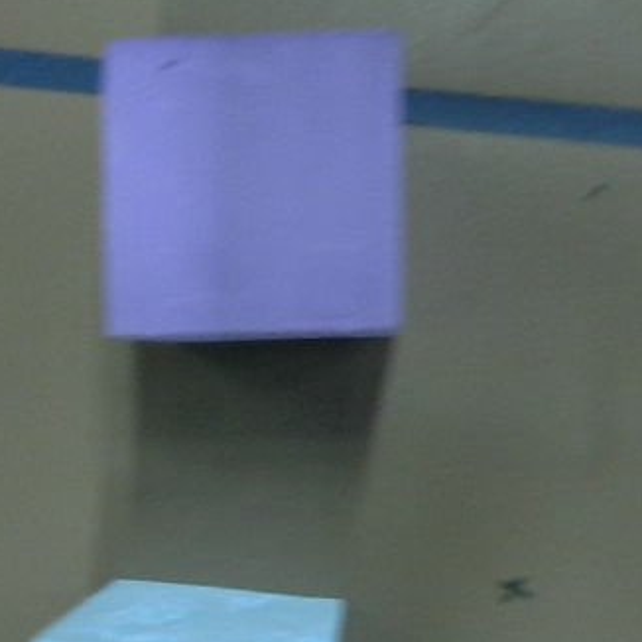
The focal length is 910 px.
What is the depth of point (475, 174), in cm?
24.1
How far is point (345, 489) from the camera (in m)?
0.243
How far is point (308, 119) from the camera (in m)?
0.183
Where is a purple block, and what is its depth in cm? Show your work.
Location: (251, 144)
Edges: (251, 37), (255, 338)
Apparent span = √((255 - 251)² + (338 - 37)²) = 301 px
True span ≈ 6.0 cm
Depth = focal length · true span / apparent span = 910 · 6.0 / 301 = 18.1 cm
